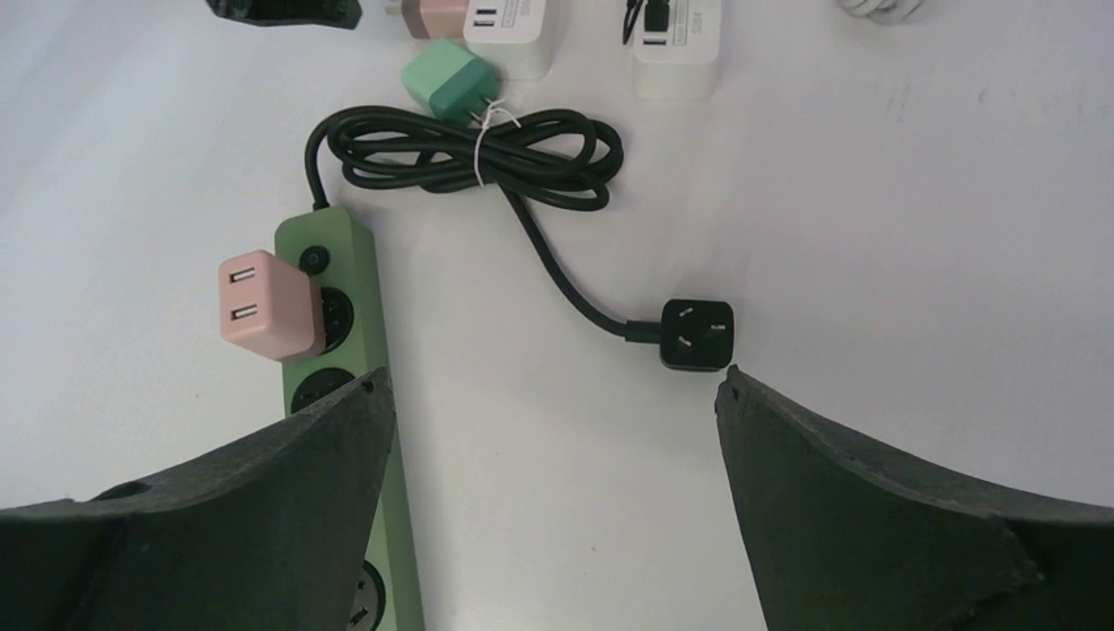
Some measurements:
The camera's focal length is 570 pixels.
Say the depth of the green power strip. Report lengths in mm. 297 millimetres
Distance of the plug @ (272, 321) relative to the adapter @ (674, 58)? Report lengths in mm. 249 millimetres
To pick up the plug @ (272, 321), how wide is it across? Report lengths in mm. 45 millimetres
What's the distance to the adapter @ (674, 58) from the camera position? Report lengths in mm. 316 millimetres
